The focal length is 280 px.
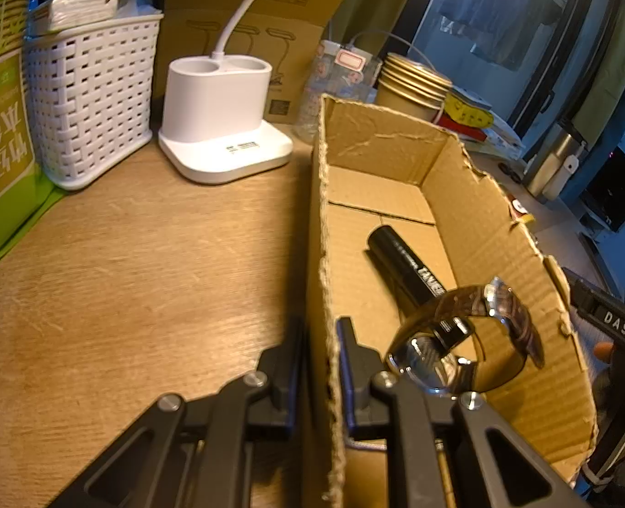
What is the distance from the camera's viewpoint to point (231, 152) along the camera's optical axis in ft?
0.66

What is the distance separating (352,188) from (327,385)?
0.18 metres

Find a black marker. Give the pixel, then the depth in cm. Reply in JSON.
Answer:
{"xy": [403, 264], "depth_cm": 15.5}

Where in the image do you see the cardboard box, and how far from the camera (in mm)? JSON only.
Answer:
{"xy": [478, 216], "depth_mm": 176}

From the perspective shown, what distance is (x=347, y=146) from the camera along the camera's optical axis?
0.23 m

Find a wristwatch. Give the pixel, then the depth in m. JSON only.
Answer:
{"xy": [464, 331], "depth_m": 0.128}

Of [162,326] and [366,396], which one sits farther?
[162,326]

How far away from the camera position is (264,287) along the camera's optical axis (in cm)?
14.9

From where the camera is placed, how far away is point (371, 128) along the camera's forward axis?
0.709ft

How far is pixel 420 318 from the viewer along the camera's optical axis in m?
0.11

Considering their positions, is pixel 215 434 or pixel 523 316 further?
pixel 523 316

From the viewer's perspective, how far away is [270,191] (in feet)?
0.66

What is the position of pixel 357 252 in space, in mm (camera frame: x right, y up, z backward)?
(29, 1, -182)

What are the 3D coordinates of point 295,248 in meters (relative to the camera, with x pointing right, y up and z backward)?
(-0.011, 0.003, -0.172)

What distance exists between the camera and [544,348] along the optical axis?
0.336 ft

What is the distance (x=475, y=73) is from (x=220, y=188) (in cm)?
209.7

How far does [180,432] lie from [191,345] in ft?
0.20

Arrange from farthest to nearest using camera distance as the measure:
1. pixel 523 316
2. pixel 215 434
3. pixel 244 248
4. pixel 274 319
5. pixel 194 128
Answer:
pixel 194 128, pixel 244 248, pixel 274 319, pixel 523 316, pixel 215 434

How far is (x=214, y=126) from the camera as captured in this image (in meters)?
0.20

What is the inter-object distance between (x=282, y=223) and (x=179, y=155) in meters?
0.09
